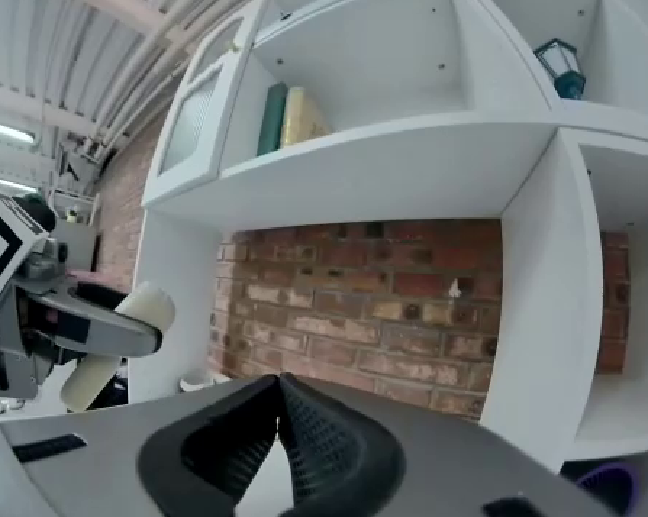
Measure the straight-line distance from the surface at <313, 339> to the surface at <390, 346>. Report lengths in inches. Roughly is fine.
About 7 in, straight-line.
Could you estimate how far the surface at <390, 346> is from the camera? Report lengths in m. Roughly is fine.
0.47 m, roughly.
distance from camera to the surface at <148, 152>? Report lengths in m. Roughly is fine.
That's 1.31 m.
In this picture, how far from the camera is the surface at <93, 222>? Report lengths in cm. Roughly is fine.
It's about 184 cm away.
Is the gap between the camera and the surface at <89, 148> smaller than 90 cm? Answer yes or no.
no
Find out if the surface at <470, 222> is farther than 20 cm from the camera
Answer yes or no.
yes
